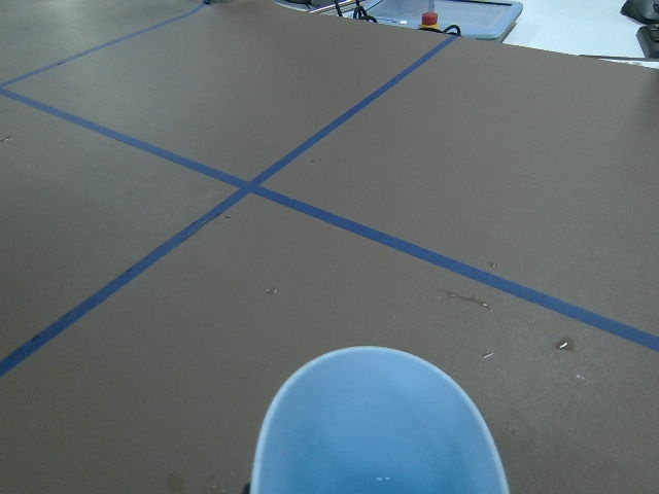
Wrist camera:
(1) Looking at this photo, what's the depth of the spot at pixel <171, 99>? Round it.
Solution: It's about 51 cm away.
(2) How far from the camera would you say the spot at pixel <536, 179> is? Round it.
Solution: Its depth is about 37 cm.
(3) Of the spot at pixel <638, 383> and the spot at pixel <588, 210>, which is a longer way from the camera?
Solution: It's the spot at pixel <588, 210>.
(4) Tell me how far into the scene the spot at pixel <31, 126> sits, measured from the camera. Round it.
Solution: Its depth is about 47 cm.
